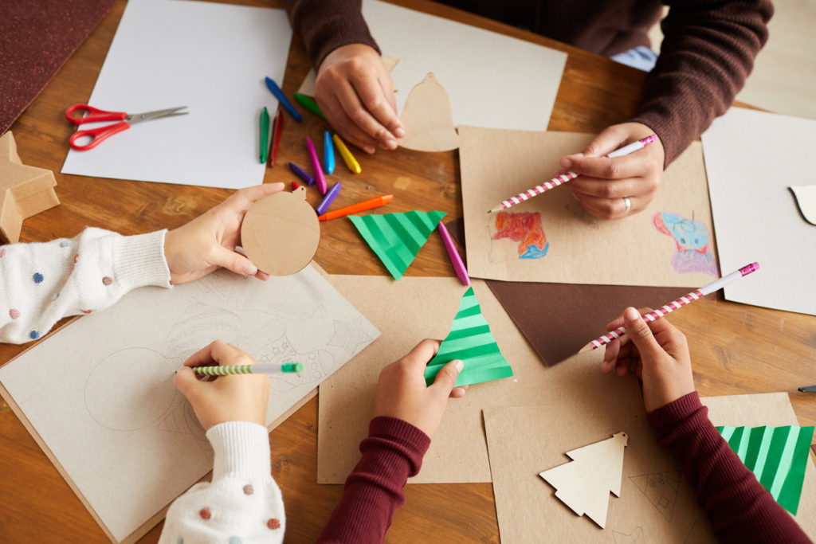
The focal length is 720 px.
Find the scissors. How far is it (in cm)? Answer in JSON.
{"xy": [109, 116], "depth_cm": 81.2}
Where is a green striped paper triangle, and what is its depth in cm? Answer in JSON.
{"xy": [470, 347], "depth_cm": 72.5}
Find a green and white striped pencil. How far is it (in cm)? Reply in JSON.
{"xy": [249, 369], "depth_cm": 61.5}
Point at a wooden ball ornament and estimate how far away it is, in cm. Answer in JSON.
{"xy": [280, 232], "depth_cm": 73.3}
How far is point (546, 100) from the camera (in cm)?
89.8
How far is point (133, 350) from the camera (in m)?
0.695
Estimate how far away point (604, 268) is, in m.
0.795
